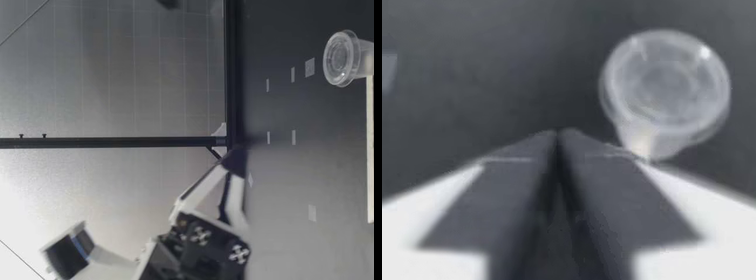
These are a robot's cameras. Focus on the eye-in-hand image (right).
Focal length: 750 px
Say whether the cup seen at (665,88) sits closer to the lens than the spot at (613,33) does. Yes
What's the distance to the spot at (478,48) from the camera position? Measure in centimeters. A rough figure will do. Estimated at 30 cm.
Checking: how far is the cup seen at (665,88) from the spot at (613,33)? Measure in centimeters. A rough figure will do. Around 6 cm, point to point.
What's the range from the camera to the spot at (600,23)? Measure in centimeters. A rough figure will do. Its depth is about 31 cm.
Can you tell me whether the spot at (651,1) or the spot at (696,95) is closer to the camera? Closer: the spot at (696,95)
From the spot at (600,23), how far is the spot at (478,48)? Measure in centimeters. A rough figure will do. Straight line: 5 cm.
